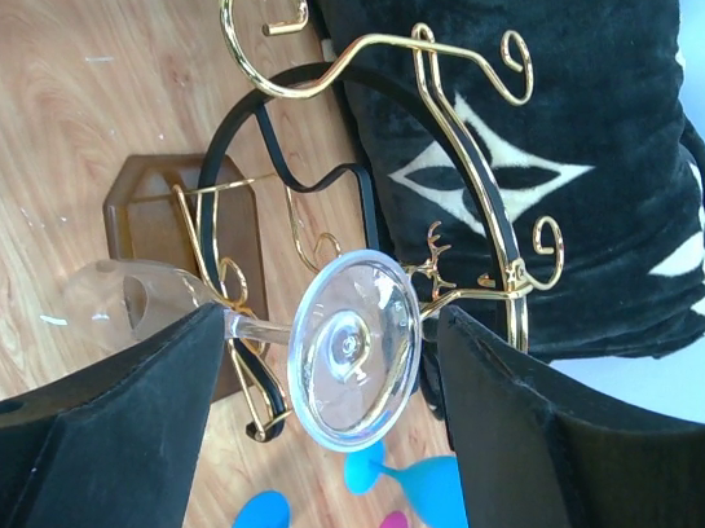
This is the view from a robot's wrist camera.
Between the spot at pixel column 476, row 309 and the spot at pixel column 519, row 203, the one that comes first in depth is the spot at pixel column 519, row 203.
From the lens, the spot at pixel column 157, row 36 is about 40.4 cm away.
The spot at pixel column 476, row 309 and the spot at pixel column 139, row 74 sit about 38.3 cm from each other.
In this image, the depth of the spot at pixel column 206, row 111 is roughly 44.1 cm.
